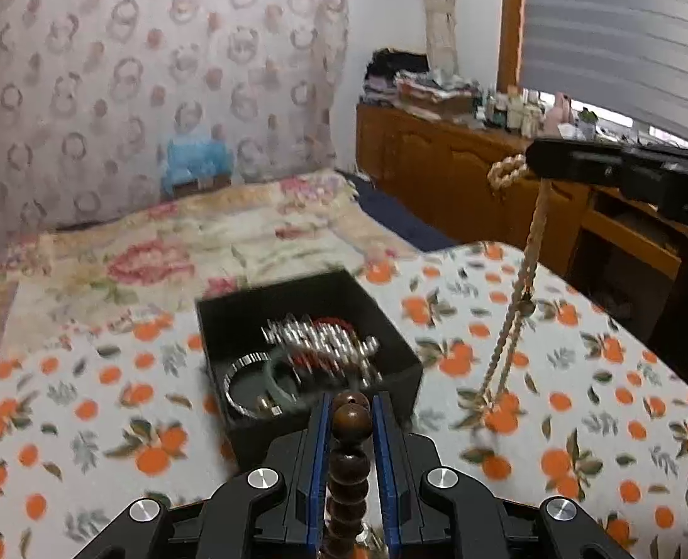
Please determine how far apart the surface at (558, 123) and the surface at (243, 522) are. That's roughly 1.70 meters.
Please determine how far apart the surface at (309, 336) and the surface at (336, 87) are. That's roughly 2.11 meters.
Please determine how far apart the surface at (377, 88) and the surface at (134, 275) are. That's roughly 1.73 meters.
